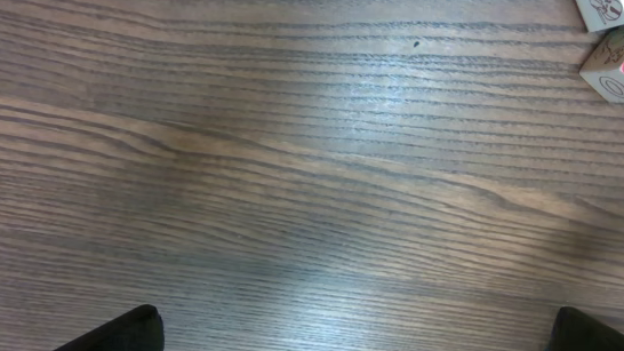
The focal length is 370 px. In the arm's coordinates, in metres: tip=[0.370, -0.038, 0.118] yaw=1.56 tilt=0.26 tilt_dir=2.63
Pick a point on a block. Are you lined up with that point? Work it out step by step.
Block: at (609, 7)
Where the gripper would land: (321, 205)
Error right in the picture ≈ 0.146 m
Error up in the picture ≈ 0.109 m
Picture right, in the arm's axes = (cos(yaw), sin(yaw)) = (cos(1.56), sin(1.56)) = (0.011, 1.000)
Picture up, in the arm's axes = (-sin(yaw), cos(yaw)) = (-1.000, 0.011)
Move = error right × picture right + error up × picture up = 0.146 × (0.011, 1.000) + 0.109 × (-1.000, 0.011) = (-0.107, 0.147) m
Goal = tip + move = (0.370, -0.038) + (-0.107, 0.147) = (0.263, 0.109) m
Length of the move = √((-0.107)² + 0.147²) = 0.182 m
Lined up (within 0.02 m)? 0.182 ≥ 0.02, so no
